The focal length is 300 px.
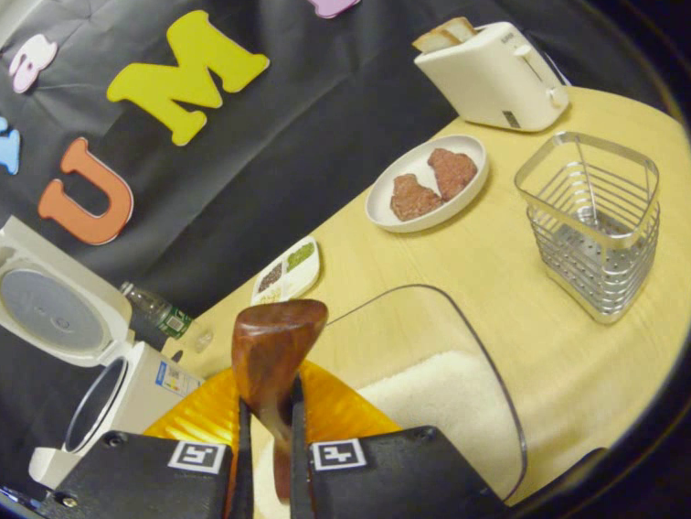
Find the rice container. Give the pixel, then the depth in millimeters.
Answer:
(435, 396), 204 millimeters

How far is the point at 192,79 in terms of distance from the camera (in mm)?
524

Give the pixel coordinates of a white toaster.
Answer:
[494,77]

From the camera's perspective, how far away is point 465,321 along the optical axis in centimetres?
24.9

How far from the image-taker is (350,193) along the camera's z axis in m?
0.779

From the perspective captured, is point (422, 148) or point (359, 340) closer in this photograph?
point (359, 340)

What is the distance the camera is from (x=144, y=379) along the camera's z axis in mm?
247

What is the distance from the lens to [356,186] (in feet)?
2.531

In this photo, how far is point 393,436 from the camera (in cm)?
7.6

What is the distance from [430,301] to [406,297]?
3.3 centimetres

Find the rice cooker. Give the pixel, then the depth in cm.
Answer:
(124,400), 20.3 cm

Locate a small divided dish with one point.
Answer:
(289,268)

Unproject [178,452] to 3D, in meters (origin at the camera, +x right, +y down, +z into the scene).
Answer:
(-0.040, 0.063, 0.055)

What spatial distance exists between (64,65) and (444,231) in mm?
1053

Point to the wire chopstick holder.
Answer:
(594,222)

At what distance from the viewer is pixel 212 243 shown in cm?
76.4

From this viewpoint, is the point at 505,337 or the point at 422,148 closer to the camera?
the point at 505,337

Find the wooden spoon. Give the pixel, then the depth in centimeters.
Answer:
(275, 346), 9.0 centimeters

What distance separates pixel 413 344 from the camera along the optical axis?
26.7 centimetres

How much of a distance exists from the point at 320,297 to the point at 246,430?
0.352 meters

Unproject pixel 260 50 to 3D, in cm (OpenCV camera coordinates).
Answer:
(-16.4, -58.2, 52.9)

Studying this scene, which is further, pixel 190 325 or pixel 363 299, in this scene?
pixel 190 325

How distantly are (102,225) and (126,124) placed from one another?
0.352 meters
